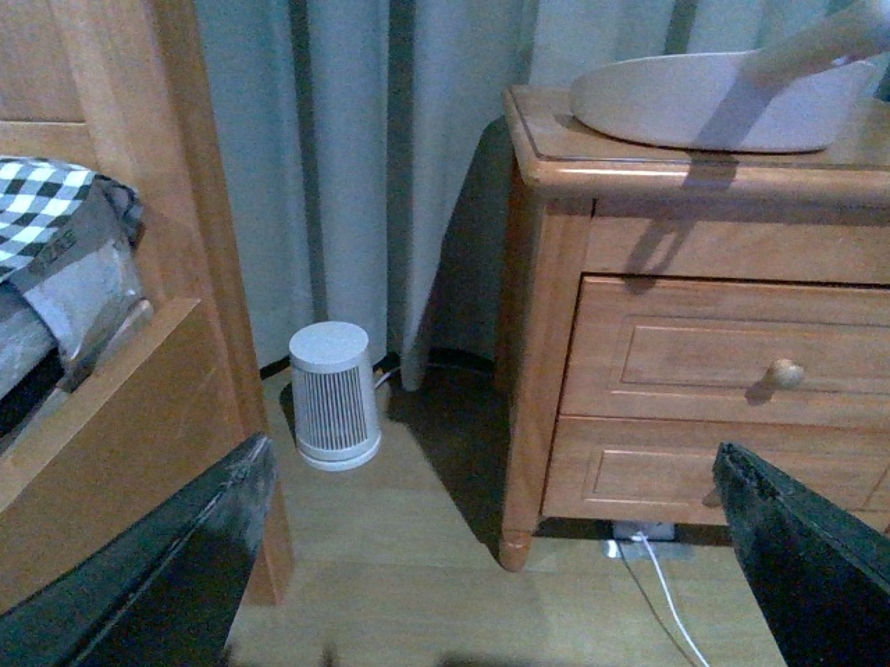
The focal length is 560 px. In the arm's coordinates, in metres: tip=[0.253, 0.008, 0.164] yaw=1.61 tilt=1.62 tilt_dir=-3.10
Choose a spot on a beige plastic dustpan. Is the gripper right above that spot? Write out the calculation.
Beige plastic dustpan: at (783, 97)
Spot straight below the gripper: below the image
Offset right in the image ~ 0.233 m
Offset up in the image ~ 0.348 m
Image right, in the arm's axes = (cos(yaw), sin(yaw)) = (cos(1.61), sin(1.61)) = (-0.039, 0.999)
Image up, in the arm's axes = (-sin(yaw), cos(yaw)) = (-0.999, -0.039)
Move = offset right * image right + offset up * image up = 0.233 * (-0.039, 0.999) + 0.348 * (-0.999, -0.039) = (-0.357, 0.219) m
Goal = tip + move = (0.253, 0.008) + (-0.357, 0.219) = (-0.104, 0.227) m
Length of the move = sqrt((-0.357)**2 + 0.219**2) = 0.419 m
Lined up (within 0.02 m)? 0.419 >= 0.02, so no
